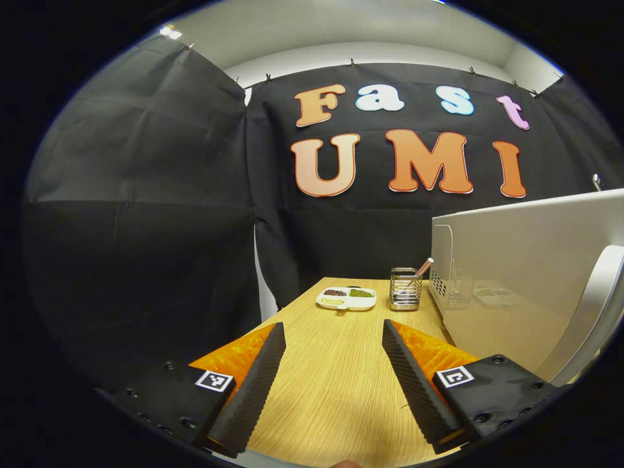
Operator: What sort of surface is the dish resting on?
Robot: A light wood-grain tabletop
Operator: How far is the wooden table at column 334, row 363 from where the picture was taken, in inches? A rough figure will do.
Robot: Approx. 10 in.
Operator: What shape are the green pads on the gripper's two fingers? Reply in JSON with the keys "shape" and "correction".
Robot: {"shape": "roughly triangular", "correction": "The parts beside the black fingers are orange, not green."}
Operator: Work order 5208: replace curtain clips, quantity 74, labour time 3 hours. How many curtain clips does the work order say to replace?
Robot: The work order says to replace 74 curtain clips.
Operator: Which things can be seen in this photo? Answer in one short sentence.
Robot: There are two gripper fingers, a white divided dish, a metal mesh holder, a large white appliance-like object and cut-out letters on a dark curtain.
